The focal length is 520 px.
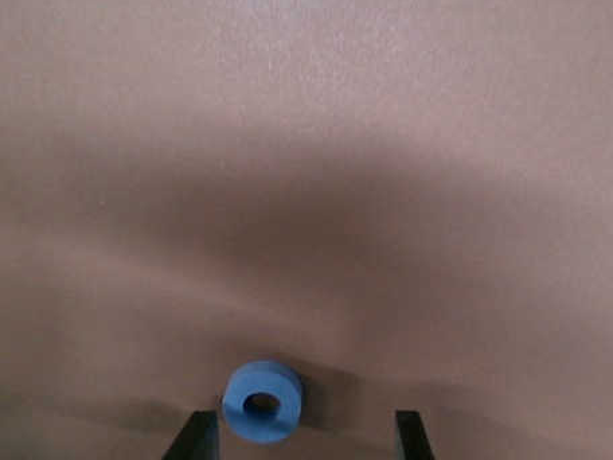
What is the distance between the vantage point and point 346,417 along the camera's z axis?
6.64 inches

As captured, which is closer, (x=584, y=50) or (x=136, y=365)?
(x=584, y=50)

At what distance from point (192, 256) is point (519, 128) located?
0.103m

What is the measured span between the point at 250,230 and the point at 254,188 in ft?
0.041

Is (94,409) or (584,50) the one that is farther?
(94,409)

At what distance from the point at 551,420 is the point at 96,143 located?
0.548 feet

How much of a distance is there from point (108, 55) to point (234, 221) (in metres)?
0.057

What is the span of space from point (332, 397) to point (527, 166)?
0.308 ft

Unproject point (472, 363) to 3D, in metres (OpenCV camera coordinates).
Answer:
(0.053, 0.043, 0.163)

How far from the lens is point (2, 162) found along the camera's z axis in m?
0.154

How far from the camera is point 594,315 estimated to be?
0.158 metres

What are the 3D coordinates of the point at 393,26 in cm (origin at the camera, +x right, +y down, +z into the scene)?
(2.4, -5.6, 14.3)

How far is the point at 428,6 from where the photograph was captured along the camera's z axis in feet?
0.463

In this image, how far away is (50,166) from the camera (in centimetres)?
15.4

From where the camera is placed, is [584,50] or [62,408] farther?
[62,408]

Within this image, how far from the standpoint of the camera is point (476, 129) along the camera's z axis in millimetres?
148

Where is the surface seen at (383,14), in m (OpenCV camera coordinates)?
(0.021, -0.059, 0.142)

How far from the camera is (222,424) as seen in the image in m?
0.170

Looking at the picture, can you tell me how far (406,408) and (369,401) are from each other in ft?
0.042

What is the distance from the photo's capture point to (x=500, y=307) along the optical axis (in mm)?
159

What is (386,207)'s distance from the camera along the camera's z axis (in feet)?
0.503
